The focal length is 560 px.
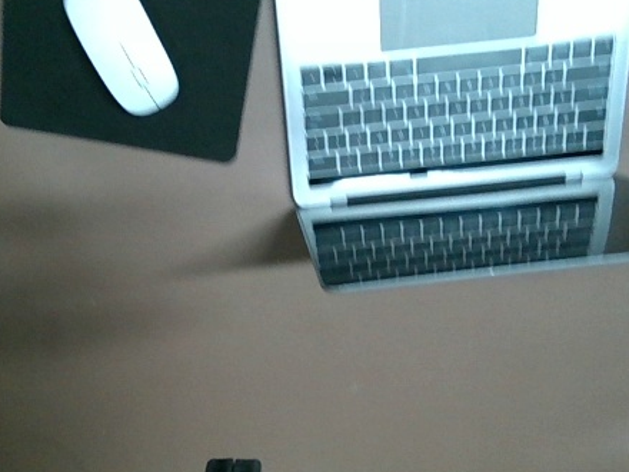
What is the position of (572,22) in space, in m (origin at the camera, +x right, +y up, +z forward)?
(0.216, 0.179, 0.499)

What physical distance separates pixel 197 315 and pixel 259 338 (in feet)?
0.21

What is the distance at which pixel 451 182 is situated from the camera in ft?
1.71

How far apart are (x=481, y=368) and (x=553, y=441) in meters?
0.14

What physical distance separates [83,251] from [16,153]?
4.02 inches

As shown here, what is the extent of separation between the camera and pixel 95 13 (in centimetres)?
43.4

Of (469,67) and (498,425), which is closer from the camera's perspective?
(469,67)

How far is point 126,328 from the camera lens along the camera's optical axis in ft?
1.73

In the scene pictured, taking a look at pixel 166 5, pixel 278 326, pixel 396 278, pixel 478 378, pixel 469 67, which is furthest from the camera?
pixel 478 378

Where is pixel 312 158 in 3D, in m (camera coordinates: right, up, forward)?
(-0.003, 0.068, 0.500)

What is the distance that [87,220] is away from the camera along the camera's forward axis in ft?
1.62

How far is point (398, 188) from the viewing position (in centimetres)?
51.8

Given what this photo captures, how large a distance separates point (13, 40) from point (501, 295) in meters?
0.50

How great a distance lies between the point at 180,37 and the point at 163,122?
70 mm

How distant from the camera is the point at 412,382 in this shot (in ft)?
1.91

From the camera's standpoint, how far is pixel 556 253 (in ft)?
1.18

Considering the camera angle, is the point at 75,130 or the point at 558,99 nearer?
the point at 75,130

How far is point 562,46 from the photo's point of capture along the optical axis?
1.650 feet

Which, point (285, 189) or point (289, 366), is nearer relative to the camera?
point (285, 189)

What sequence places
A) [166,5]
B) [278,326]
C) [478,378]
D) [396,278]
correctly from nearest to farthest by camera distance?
[396,278]
[166,5]
[278,326]
[478,378]

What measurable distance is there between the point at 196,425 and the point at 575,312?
41.0cm

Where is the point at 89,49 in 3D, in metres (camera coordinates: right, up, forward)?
(-0.179, 0.148, 0.437)

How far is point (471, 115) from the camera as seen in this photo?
50.7 cm
